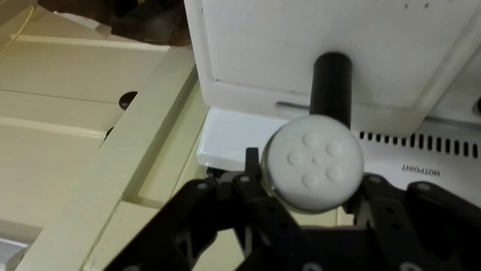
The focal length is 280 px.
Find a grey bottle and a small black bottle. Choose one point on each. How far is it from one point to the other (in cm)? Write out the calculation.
Grey bottle: at (313, 164), depth ~ 12.4 cm
Small black bottle: at (332, 86), depth ~ 26.3 cm
Difference across the image ~ 8.1 cm
Depth difference = 26.3 - 12.4 = 13.9 cm
Straight-line distance = sqrt(difference across the image**2 + depth difference**2) = sqrt(8.1**2 + 13.9**2) = 16.1 cm
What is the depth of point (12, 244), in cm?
47.2
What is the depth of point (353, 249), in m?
0.087
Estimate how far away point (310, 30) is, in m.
0.283
